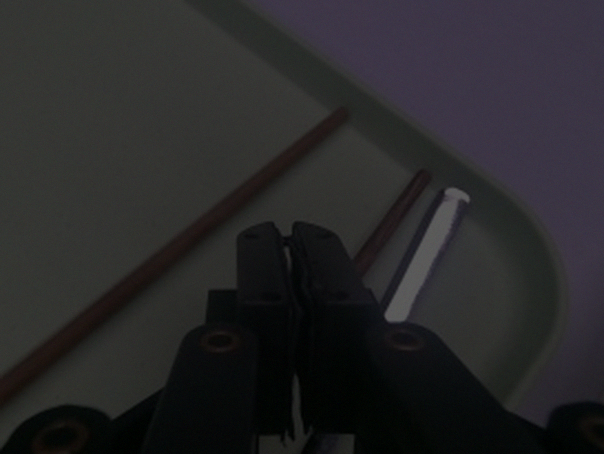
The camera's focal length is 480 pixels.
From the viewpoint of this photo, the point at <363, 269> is 0.143 meters away.
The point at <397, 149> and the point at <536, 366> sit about 0.073 meters from each other.
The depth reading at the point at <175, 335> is 0.127 meters.
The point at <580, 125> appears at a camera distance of 0.184 meters.
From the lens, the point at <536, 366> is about 0.127 meters away.
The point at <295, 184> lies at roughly 0.152 meters from the camera.
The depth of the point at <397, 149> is 0.159 meters.
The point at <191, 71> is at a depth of 0.166 meters.
